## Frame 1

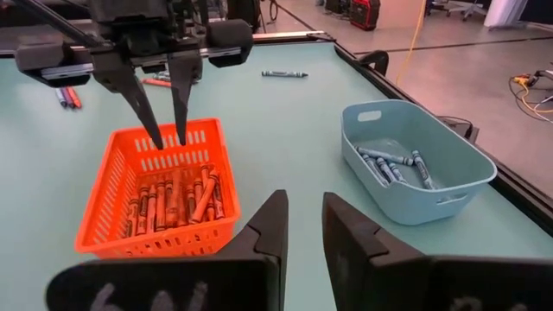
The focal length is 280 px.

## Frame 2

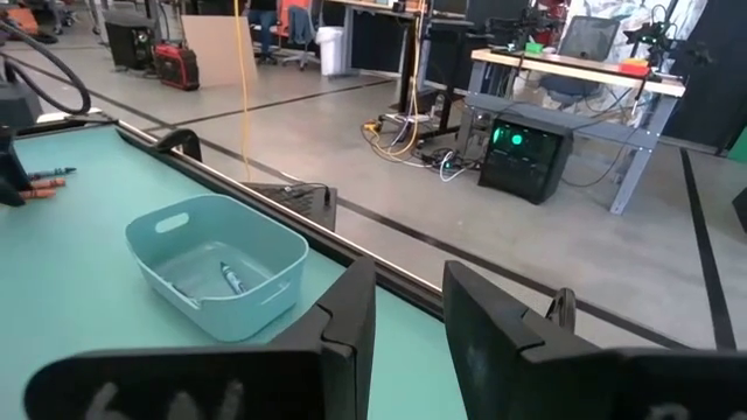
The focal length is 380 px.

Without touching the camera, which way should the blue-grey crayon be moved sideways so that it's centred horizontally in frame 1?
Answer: Left.
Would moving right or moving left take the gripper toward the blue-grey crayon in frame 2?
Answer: Left.
